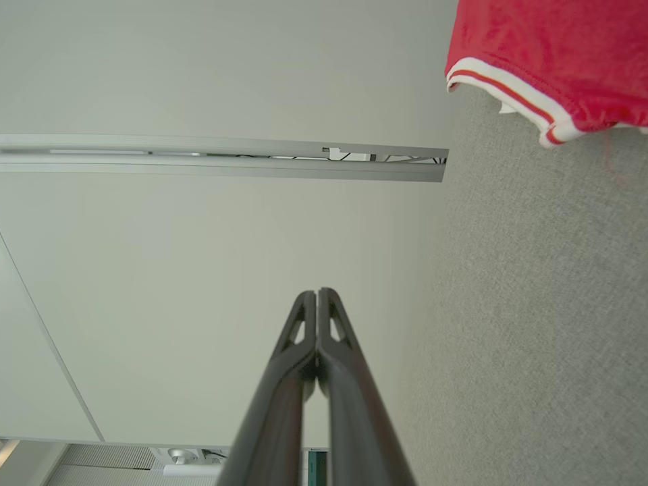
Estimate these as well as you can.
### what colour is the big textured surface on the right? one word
grey

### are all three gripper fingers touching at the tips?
There are only two fingers.

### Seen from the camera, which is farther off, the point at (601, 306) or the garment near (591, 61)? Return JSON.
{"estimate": "point at (601, 306)"}

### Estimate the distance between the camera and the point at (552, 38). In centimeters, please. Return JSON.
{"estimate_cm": 14.6}

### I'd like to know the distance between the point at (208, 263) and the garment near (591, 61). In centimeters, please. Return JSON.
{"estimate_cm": 67.2}

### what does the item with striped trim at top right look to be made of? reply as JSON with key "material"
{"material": "fabric"}

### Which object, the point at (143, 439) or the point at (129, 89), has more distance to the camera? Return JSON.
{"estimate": "point at (143, 439)"}

